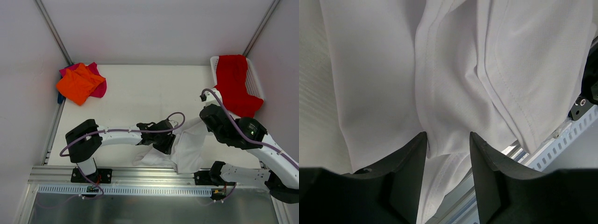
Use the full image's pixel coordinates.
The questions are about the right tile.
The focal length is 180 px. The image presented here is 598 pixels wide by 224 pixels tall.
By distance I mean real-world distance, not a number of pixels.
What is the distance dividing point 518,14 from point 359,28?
0.414 ft

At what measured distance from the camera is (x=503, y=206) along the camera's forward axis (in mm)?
60

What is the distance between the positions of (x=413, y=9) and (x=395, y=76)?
2.00 inches

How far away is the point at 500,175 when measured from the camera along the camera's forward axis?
2.52 inches

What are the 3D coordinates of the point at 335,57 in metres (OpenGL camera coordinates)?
(-0.079, 0.040, -0.126)

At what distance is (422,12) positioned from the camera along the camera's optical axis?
0.134 meters

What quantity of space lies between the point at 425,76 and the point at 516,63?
87 millimetres

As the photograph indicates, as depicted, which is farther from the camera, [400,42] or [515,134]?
[515,134]

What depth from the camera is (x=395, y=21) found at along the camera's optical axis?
0.130 metres

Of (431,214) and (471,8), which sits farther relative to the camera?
(431,214)

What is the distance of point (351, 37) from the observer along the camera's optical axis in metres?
0.125

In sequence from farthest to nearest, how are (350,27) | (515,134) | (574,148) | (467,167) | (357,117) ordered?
(574,148) > (467,167) > (515,134) > (357,117) > (350,27)

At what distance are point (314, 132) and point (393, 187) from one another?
4.43 inches

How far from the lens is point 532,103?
18.0 centimetres

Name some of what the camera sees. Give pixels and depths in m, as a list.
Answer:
- white t-shirt (453, 70): 0.152 m

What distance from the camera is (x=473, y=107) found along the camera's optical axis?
16.2 centimetres

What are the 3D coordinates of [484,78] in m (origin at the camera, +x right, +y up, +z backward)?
(0.030, 0.031, -0.159)

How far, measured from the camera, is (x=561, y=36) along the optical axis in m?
0.176
